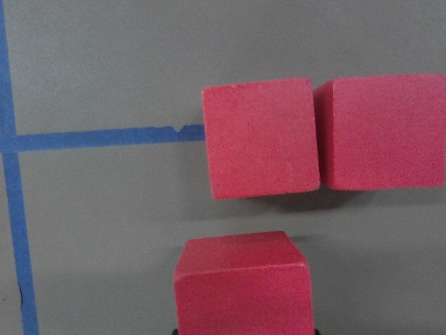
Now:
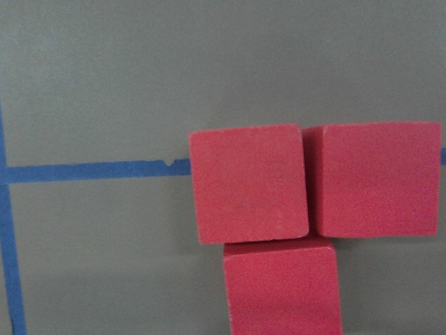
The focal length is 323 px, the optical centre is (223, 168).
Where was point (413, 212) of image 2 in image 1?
[421, 163]
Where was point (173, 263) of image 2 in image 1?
[183, 229]
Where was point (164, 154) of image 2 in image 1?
[173, 120]
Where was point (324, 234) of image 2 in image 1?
[335, 187]
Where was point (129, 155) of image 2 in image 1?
[139, 122]
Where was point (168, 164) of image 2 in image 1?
[177, 130]
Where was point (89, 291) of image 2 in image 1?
[99, 258]
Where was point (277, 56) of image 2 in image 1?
[284, 23]
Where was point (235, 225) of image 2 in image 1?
[248, 178]
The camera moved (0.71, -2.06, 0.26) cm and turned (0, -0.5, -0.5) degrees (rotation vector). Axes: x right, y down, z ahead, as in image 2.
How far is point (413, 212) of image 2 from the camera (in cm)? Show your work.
In image 1: (421, 163)
Lens distortion: small
Corrected for the turn = (421, 163) rotated by (0, 0.5, 0.5) degrees = (425, 165)
Parallax in y = 165 - 212 = -47 px
Pixels from centre = 165 - 168 = -3 px
Depth = (focal length × move down - pixels from centre × move ahead) / parallax = (323 × (-2.06) - (-3) × 0.26) / (-47) = (-665.38 - (-0.78)) / (-47) = -664.6 / (-47) = 14.1 cm
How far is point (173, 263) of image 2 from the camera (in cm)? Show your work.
In image 1: (183, 229)
Lens distortion: small
Corrected for the turn = (183, 229) rotated by (0, 0.5, 0.5) degrees = (185, 229)
Parallax in y = 229 - 263 = -34 px
Pixels from centre = 229 - 168 = 61 px
Depth = (focal length × move down - pixels from centre × move ahead) / parallax = (323 × (-2.06) - 61 × 0.26) / (-34) = (-665.38 - 15.86) / (-34) = -681.24 / (-34) = 20.0 cm
